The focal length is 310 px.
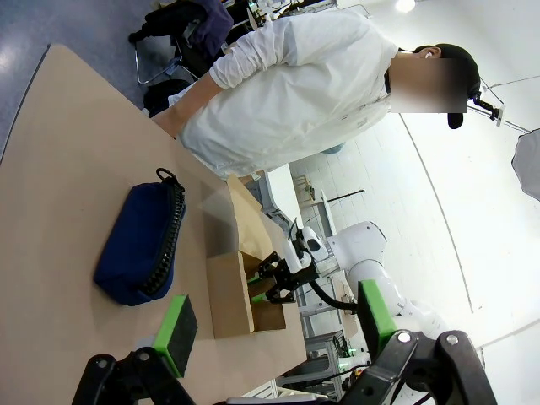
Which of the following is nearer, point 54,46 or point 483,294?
point 54,46

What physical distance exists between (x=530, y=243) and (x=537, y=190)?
3201mm

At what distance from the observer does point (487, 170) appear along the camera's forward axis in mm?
3868

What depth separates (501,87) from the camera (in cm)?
347.9

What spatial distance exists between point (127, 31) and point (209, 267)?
7.403 ft

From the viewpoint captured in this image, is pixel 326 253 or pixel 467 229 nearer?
pixel 326 253

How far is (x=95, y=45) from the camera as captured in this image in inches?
62.50

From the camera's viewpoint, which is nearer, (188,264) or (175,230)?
(175,230)

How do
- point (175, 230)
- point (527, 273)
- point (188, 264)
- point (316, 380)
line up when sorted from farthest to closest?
point (527, 273) > point (316, 380) > point (188, 264) > point (175, 230)

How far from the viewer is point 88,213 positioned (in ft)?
1.259

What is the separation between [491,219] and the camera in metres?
3.659

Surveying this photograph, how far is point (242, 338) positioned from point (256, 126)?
54.7cm

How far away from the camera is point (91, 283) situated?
1.162 feet

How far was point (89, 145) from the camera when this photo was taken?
1.355ft

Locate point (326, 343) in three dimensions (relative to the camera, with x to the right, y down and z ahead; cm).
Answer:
(50.1, 123.1, 254.3)

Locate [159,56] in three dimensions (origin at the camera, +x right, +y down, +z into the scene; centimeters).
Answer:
(-100.8, -135.5, 240.4)

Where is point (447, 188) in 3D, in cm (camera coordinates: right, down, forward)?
(265.9, -27.6, 410.0)

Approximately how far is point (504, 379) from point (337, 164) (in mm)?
4281

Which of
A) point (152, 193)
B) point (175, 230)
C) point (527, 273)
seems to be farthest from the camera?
point (527, 273)

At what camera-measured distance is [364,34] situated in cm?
66.4

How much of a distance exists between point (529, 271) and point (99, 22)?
18.180 ft

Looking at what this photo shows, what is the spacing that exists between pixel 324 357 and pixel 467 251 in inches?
99.94

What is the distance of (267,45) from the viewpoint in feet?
2.181
